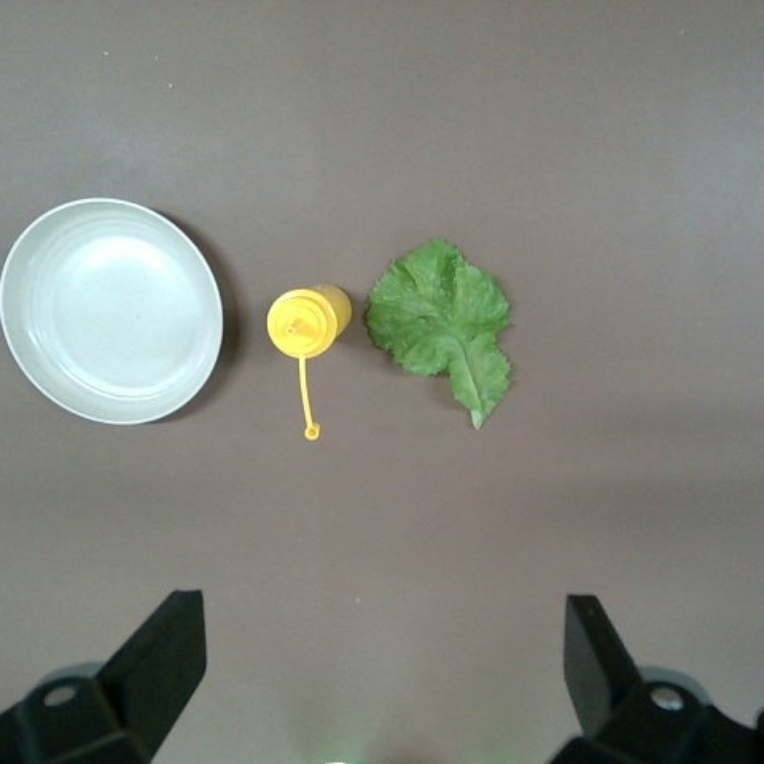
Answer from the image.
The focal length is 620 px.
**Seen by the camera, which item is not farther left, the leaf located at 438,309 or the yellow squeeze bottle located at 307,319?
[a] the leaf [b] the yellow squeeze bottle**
a

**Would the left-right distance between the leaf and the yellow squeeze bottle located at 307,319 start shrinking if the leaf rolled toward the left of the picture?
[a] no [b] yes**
b

